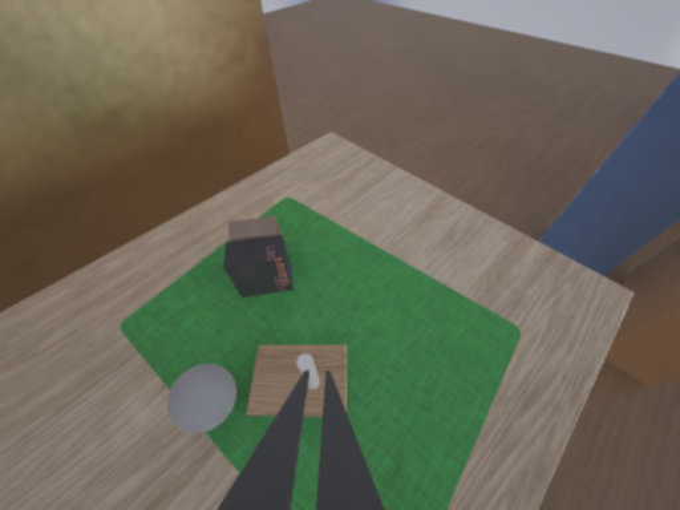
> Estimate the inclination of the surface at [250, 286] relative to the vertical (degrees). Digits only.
0
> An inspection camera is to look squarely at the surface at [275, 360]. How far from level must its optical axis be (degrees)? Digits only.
90
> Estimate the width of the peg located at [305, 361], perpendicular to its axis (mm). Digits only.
13
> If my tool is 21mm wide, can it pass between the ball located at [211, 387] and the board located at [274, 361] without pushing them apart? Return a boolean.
false
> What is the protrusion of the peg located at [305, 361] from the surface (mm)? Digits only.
67
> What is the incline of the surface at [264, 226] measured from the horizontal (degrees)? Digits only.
20
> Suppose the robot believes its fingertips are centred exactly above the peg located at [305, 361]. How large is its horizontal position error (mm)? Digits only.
32
